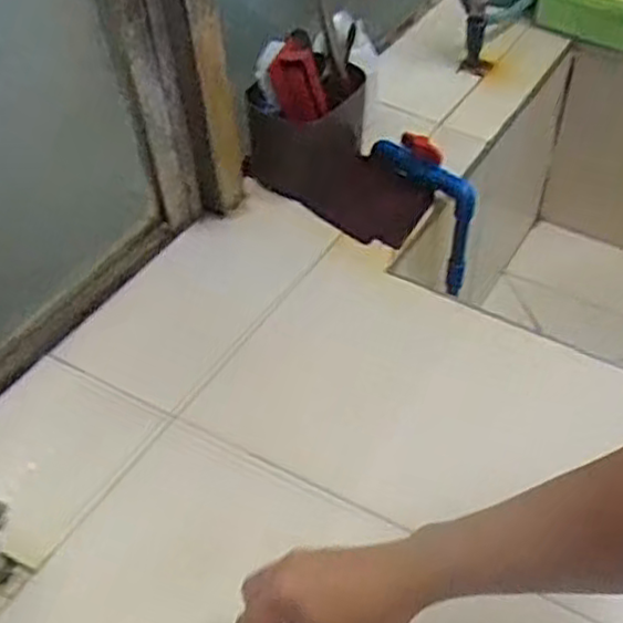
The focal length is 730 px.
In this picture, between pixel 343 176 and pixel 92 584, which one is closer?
pixel 92 584

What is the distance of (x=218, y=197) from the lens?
3.198 ft

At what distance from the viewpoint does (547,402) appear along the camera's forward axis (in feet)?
2.623

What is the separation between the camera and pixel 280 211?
3.225ft

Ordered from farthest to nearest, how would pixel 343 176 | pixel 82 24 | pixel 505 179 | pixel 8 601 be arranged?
pixel 505 179, pixel 343 176, pixel 82 24, pixel 8 601

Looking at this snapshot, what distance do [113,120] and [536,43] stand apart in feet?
2.899

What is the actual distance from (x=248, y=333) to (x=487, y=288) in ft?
2.527

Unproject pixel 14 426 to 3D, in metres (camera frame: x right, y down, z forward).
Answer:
(-0.301, 0.122, 0.789)

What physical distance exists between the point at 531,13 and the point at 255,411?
985 mm

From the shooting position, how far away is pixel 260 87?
0.925 metres

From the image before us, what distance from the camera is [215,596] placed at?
2.003 feet

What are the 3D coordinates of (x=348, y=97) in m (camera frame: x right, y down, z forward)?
(0.051, -0.269, 0.997)

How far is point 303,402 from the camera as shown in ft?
2.808

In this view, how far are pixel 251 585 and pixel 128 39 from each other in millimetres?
545

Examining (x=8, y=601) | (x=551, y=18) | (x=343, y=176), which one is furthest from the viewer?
(x=551, y=18)

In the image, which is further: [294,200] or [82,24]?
[294,200]

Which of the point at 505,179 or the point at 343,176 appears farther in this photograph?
the point at 505,179

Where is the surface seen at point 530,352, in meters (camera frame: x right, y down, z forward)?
(0.248, 0.046, 0.811)

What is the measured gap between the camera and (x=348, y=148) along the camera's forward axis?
3.361 ft

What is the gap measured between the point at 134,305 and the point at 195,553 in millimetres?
409

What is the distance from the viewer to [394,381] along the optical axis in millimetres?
845

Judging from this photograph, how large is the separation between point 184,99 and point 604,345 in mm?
1010

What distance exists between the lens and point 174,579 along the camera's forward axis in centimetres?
61.9
